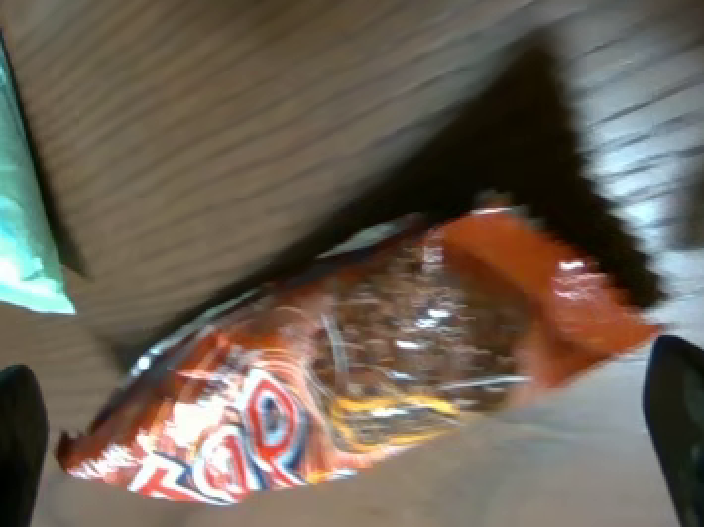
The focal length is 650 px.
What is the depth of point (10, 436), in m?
0.086
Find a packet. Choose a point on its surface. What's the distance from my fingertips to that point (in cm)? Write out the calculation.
Where the fingertips would meet: pixel (325, 407), depth ≈ 9.5 cm
Packet: pixel (445, 321), depth ≈ 10.7 cm
Forward = object depth - fingertip depth = 10.7 - 9.5 = 1.2 cm
Right of the fingertips ≈ 2.0 cm
Down from the fingertips ≈ -1.0 cm
Total distance = √(forward² + right² + down²) = √(1.2² + 2.0² + (-1.0)²) = 2.5 cm
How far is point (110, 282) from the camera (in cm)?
18.8
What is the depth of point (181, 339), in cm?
17.4
